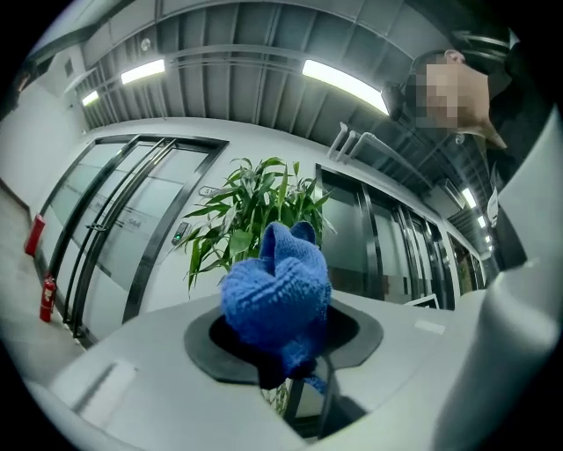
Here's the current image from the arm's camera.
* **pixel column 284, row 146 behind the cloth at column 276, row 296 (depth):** 5.3 ft
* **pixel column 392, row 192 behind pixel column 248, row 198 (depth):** 4.5 ft
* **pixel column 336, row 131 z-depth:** 5.7 ft
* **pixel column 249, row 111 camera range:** 5.6 ft
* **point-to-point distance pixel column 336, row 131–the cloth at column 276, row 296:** 7.9 ft
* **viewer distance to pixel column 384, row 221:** 5.0 ft
